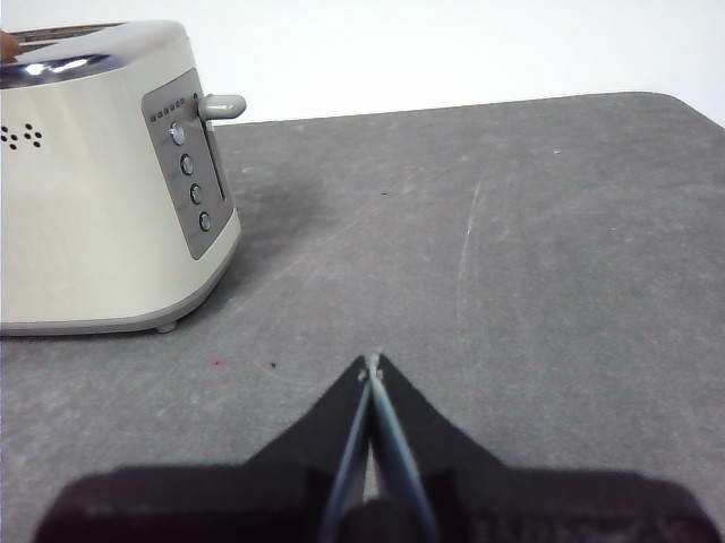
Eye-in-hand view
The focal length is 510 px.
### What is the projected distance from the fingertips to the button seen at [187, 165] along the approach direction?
23.4 cm

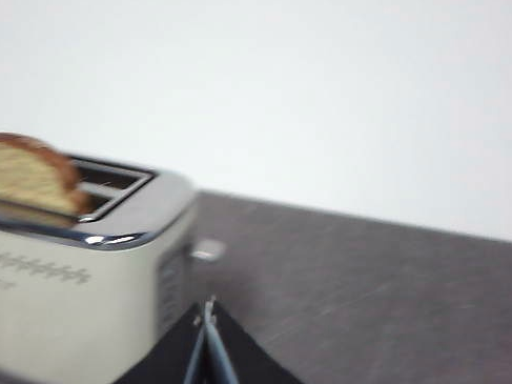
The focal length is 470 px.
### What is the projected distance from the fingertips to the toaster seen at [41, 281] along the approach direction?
22.9 cm

